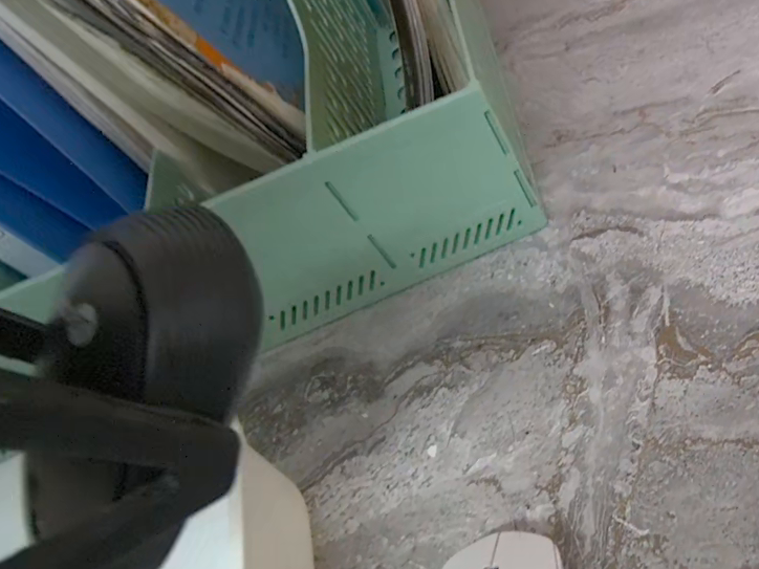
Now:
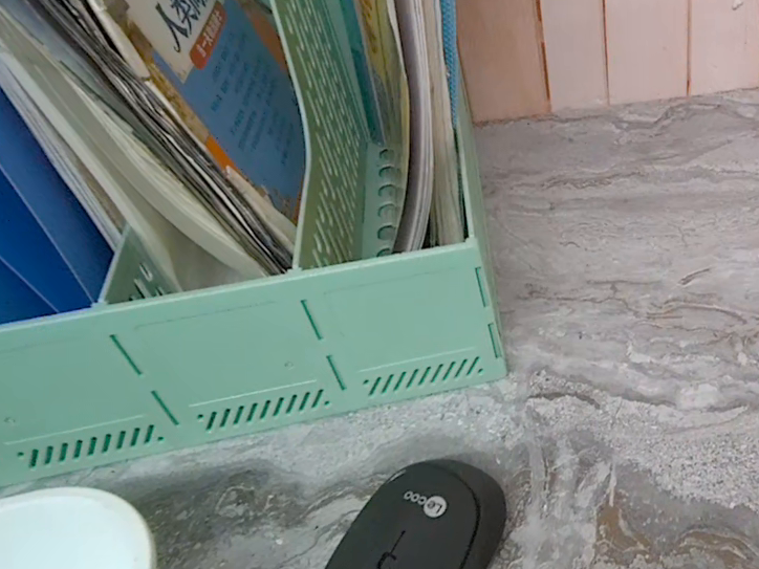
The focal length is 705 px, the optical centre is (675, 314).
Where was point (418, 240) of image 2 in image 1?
[427, 101]
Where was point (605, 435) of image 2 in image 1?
[652, 260]
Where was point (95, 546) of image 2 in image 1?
hidden
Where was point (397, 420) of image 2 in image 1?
[451, 287]
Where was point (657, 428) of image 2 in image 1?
[704, 242]
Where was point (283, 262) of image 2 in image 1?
[301, 150]
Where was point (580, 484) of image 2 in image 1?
[634, 311]
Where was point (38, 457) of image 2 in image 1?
hidden
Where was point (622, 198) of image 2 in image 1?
[637, 20]
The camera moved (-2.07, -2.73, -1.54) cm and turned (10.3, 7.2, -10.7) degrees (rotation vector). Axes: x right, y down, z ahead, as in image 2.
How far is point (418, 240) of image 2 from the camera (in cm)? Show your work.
Match in image 1: (427, 101)
Lens distortion: small, but non-square pixels can throw off triangulation
Depth ≈ 37.9 cm
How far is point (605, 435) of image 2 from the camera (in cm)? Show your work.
Match in image 1: (652, 260)
Lens distortion: small, but non-square pixels can throw off triangulation
Depth ≈ 37.4 cm
